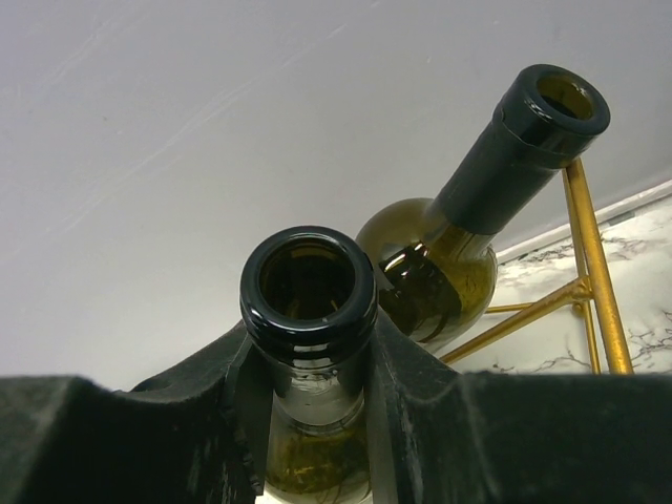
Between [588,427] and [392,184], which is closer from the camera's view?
[588,427]

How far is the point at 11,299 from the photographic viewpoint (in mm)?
355

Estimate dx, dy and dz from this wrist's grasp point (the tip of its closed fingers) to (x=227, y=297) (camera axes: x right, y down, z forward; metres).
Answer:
(-0.100, 0.021, 0.239)

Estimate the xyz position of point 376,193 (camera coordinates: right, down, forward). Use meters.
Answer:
(0.028, -0.046, 0.308)

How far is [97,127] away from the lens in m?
0.24

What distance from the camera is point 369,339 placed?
0.10 meters

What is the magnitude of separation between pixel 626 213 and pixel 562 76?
258mm

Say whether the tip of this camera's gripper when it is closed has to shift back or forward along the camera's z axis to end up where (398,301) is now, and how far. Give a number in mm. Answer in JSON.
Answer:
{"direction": "forward", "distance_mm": 42}

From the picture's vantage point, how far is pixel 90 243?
0.32 metres

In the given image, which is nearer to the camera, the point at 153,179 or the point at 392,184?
the point at 153,179

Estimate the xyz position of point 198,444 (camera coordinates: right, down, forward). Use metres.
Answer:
(-0.018, 0.025, 0.053)

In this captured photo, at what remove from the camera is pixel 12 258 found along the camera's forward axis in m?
0.32

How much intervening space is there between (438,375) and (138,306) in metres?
0.37

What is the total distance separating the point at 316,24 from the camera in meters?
0.21

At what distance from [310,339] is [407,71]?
196mm

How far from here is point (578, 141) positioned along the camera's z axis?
0.378 ft

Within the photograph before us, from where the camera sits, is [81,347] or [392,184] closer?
[392,184]

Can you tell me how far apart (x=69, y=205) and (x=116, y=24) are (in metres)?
0.14

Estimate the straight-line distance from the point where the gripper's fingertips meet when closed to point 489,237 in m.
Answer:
0.07

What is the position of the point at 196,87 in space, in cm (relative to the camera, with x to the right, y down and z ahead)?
(-8.0, -9.4, 23.1)

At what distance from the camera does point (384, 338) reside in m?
0.10

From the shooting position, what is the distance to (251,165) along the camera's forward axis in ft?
0.91

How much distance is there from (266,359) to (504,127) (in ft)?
0.32

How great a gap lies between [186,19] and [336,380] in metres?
0.19

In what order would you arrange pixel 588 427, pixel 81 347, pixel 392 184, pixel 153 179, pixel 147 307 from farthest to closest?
pixel 81 347, pixel 147 307, pixel 392 184, pixel 153 179, pixel 588 427

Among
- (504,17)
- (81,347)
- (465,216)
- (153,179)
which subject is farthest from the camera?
(81,347)

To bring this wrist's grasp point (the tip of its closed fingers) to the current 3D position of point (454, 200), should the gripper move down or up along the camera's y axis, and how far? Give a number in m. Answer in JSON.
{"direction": "up", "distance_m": 0.040}
